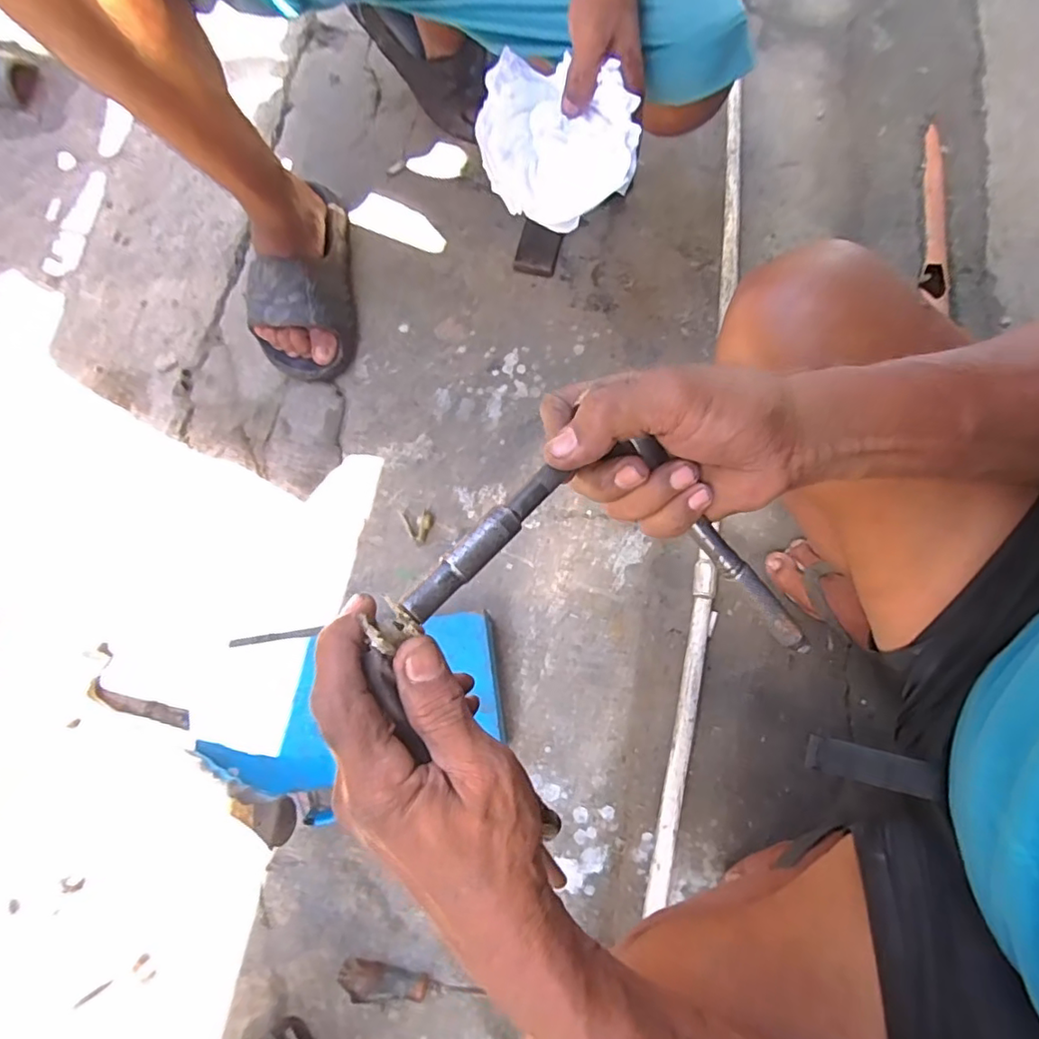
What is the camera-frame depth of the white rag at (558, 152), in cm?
49.0
